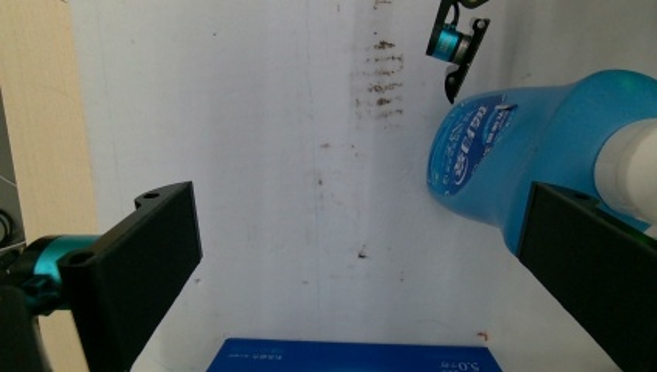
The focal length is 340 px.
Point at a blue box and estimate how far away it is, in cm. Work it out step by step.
Location: (247, 354)
Edges: (217, 354), (490, 354)
Size in the image = 490 − 217 = 273 px
Physical size ≈ 24.2 cm
Depth = focal length × physical size / size in the image = 340 × 24.2 / 273 = 30.1 cm
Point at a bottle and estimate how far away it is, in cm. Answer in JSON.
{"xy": [521, 135], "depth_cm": 15.3}
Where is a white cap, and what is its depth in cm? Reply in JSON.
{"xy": [626, 161], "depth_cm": 10.3}
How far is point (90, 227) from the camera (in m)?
0.326
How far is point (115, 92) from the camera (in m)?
0.292
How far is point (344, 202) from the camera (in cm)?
29.6
